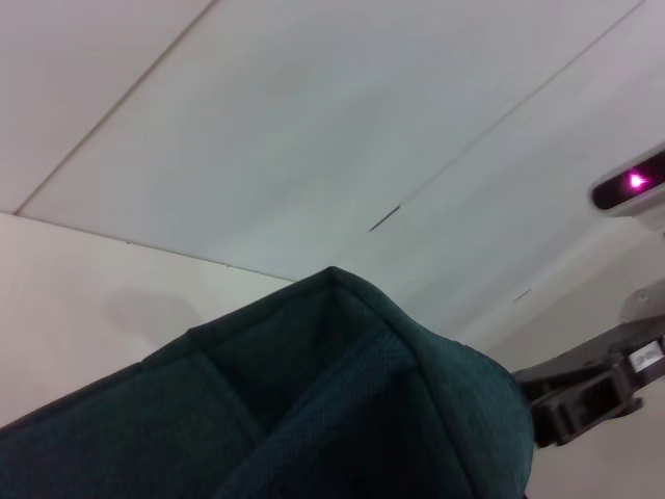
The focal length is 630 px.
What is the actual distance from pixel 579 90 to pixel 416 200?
0.213 m

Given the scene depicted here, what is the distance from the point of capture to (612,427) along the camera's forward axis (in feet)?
5.333

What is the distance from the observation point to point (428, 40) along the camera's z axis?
48.8 cm

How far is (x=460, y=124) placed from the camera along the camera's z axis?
623 mm

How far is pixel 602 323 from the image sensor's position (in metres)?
1.685

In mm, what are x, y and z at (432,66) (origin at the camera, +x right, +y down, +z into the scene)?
(87, -152, 517)

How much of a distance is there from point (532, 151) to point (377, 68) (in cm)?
35.6

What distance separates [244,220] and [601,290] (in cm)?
139.3

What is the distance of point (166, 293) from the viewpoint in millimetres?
505

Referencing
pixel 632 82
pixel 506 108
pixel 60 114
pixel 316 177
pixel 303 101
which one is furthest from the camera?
pixel 632 82

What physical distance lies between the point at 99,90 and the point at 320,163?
8.72 inches

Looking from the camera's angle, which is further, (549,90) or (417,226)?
(417,226)

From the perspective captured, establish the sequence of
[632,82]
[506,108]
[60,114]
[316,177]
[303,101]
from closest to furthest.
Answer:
[60,114], [303,101], [316,177], [506,108], [632,82]

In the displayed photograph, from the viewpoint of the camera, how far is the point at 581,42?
0.615 m

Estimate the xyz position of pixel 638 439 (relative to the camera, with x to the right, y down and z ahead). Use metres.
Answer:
(0.782, 0.468, 1.599)

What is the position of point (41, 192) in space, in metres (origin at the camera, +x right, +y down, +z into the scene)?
(-0.184, -0.039, 0.414)

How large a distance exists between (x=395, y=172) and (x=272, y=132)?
18.8 centimetres

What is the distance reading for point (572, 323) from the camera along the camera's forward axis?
170.9cm

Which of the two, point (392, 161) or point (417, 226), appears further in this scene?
point (417, 226)

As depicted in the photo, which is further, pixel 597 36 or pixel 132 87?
pixel 597 36

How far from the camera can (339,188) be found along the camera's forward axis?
603 millimetres

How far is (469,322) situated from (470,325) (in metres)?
0.039

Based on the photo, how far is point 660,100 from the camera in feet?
2.812
